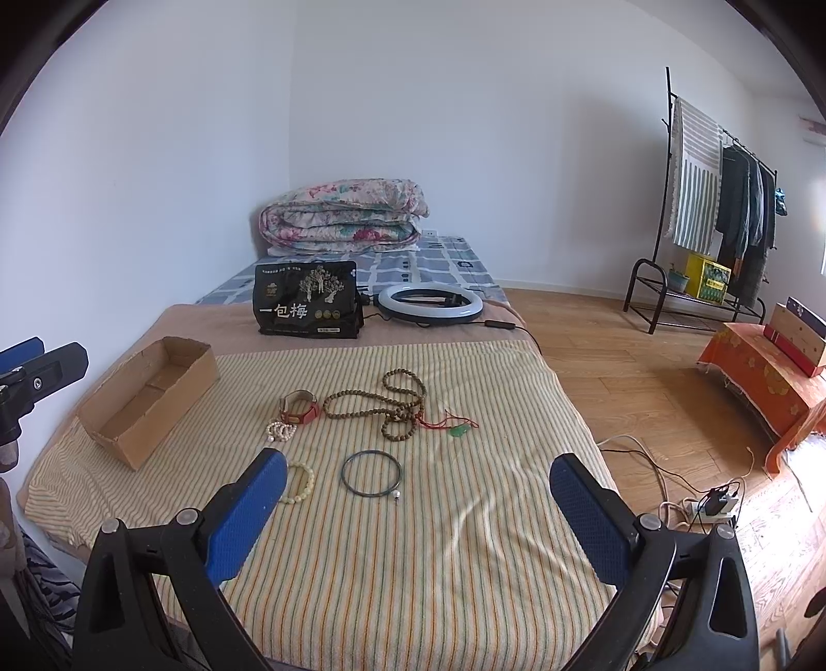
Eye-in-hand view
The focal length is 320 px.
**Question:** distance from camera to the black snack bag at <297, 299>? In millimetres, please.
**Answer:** Depth: 616 millimetres.

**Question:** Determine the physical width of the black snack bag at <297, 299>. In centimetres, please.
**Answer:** 15.2 centimetres, roughly.

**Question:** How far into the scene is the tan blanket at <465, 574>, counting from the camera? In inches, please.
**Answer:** It's about 9.8 inches away.

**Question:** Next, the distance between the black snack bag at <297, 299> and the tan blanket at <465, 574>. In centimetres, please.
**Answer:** Estimated: 57.0 centimetres.

